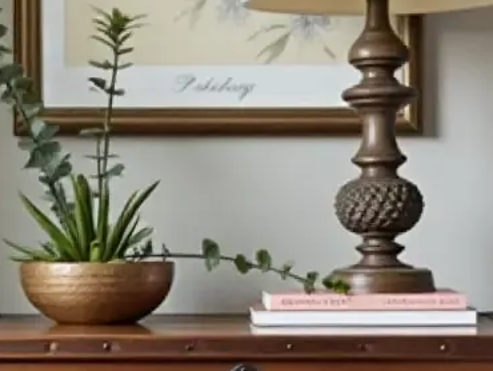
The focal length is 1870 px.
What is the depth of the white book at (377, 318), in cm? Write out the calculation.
Edge pixels: (250, 320), (476, 321)
Actual size ≈ 28.5 cm
Apparent size = √((476 − 250)² + (321 − 320)²) = 226 px
Distance from the camera = focal length × actual size / apparent size = 1870 × 28.5 / 226 = 235.8 cm
